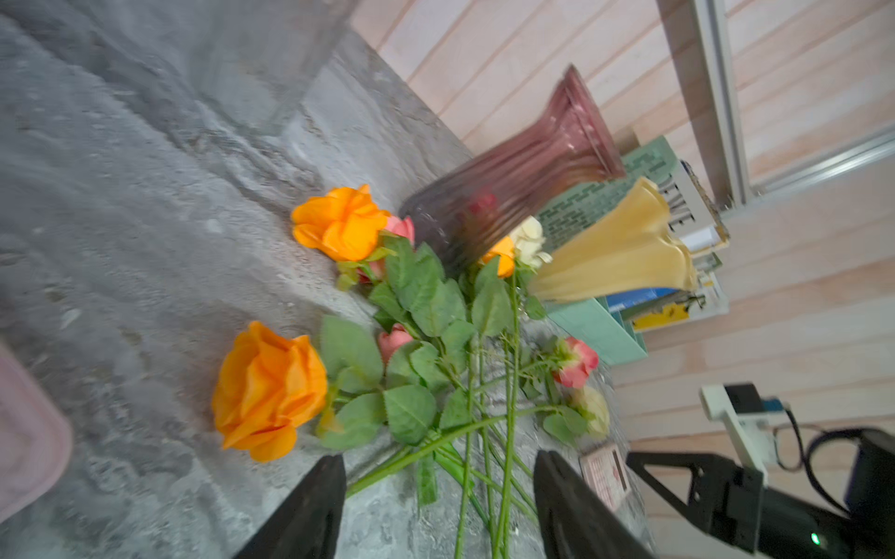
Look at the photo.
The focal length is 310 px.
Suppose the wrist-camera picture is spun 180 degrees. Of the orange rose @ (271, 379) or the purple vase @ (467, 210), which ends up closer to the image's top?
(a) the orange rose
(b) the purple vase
(a) the orange rose
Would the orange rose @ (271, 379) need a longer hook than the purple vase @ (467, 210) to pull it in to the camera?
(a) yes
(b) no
(b) no
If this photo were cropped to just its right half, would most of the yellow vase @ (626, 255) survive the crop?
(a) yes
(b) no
(a) yes
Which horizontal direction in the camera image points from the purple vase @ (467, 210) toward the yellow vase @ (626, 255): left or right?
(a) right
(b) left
(a) right
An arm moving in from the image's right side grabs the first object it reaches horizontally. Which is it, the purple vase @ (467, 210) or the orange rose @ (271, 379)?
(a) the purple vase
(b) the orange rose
(a) the purple vase
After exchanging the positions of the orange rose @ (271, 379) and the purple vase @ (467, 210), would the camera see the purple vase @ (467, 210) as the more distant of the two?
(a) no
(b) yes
(a) no
